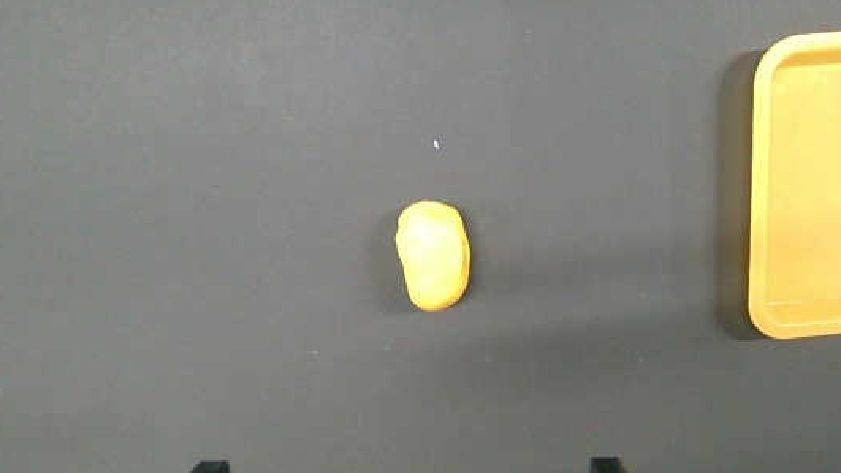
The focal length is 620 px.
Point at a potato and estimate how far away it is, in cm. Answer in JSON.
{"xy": [434, 255], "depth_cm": 50.2}
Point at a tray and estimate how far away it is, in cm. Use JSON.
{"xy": [778, 317], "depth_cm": 58.0}
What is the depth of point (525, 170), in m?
0.546
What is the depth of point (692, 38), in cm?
53.0
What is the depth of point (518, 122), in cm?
53.7
